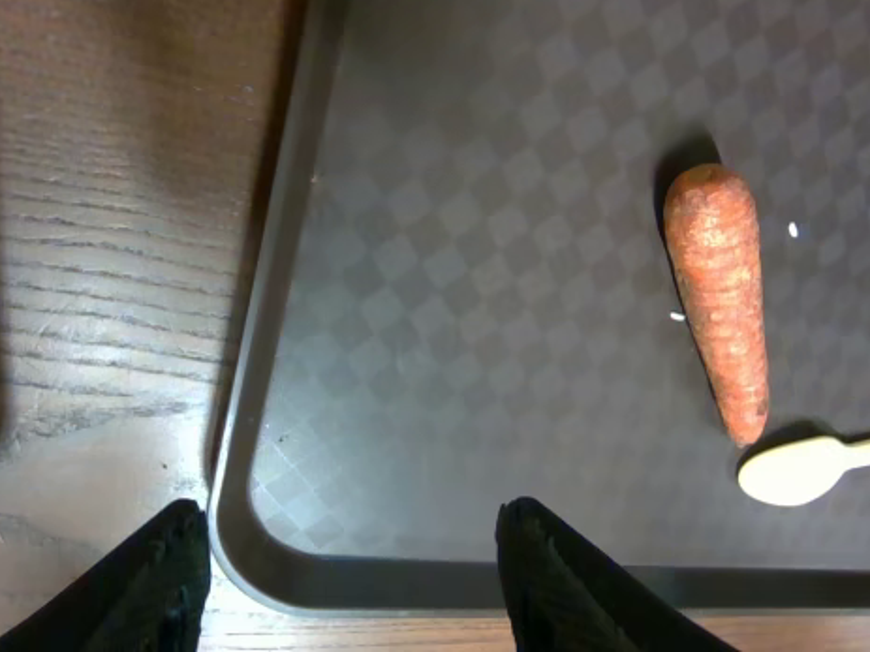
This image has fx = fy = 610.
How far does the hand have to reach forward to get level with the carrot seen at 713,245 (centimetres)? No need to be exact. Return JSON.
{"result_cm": 11}
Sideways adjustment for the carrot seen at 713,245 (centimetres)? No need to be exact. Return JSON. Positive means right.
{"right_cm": 12}
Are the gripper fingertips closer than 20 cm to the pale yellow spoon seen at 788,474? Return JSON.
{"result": false}
